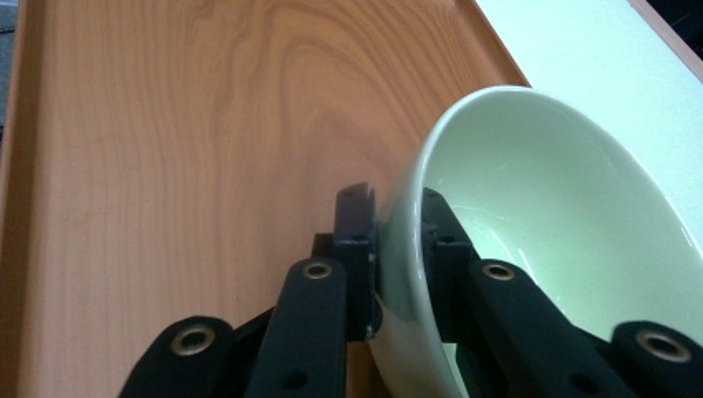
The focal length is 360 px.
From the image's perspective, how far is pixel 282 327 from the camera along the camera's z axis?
5.7cm

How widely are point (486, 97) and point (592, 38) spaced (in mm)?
284

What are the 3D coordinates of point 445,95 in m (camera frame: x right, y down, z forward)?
(0.058, -0.064, 0.223)

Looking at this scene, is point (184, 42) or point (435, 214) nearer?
point (435, 214)

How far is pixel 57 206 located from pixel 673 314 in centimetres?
22.2

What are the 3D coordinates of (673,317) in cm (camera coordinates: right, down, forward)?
(10.8, 4.0, 12.0)

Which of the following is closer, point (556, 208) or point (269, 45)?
point (556, 208)

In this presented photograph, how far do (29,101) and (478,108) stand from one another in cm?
17.8

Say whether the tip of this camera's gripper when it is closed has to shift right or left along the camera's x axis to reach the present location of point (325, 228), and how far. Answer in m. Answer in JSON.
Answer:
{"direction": "left", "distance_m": 0.020}

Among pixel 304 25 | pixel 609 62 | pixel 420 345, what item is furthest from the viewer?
pixel 609 62

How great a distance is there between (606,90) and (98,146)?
34.1 cm

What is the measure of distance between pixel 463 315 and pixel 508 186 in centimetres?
11.3

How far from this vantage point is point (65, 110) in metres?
0.153

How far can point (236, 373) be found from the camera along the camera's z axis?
0.058 metres

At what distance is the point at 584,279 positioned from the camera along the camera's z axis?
0.159 meters

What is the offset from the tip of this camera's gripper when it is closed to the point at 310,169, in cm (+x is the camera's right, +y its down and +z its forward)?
(-2.8, -2.0, 5.9)

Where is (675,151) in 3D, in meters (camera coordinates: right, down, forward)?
(0.244, -0.035, 0.268)

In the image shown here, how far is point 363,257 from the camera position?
3.10 inches

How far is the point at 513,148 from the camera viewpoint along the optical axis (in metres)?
0.156

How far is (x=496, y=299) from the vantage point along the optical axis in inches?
2.45

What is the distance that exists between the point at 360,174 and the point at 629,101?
0.251 metres

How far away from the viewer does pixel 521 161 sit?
0.161 m

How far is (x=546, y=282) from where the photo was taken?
169mm

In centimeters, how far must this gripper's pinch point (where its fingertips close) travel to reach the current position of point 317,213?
5.5

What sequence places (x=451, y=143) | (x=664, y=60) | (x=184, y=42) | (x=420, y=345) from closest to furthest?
(x=420, y=345) < (x=451, y=143) < (x=184, y=42) < (x=664, y=60)

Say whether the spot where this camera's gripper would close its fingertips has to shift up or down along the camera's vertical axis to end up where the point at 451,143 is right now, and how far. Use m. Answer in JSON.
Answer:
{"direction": "up", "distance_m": 0.028}
